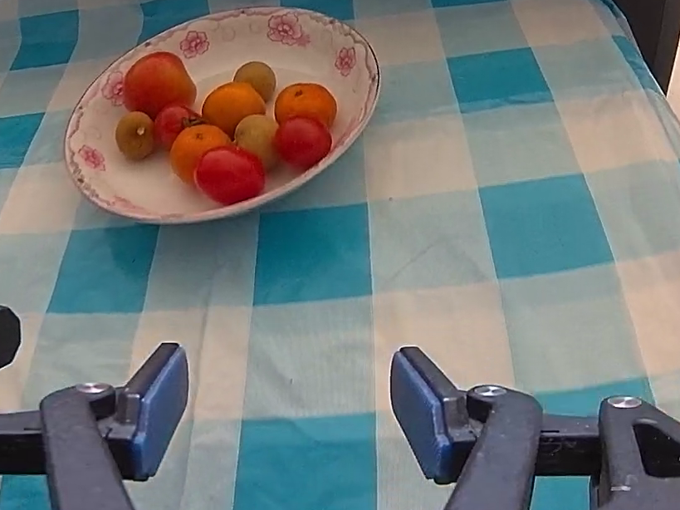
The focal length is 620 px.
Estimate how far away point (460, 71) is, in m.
0.360
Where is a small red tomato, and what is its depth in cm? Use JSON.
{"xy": [228, 173], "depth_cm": 29.1}
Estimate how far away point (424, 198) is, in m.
0.303
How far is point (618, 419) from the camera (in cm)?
8.0
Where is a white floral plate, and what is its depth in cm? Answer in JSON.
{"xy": [302, 45], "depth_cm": 38.2}
